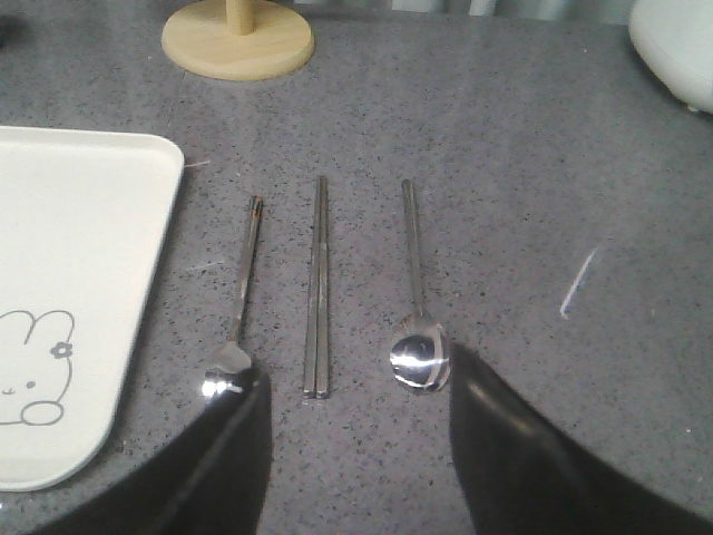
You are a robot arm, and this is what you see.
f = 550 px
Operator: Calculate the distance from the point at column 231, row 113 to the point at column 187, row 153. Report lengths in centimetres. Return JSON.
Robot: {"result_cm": 6.3}
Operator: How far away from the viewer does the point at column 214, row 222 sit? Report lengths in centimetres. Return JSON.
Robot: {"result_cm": 38.5}
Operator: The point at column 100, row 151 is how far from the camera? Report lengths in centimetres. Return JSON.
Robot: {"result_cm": 42.0}
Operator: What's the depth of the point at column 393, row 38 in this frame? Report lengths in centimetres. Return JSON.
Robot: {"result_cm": 58.2}
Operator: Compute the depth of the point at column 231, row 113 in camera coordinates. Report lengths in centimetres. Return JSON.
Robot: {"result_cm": 47.1}
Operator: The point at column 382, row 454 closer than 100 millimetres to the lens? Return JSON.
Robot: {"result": false}
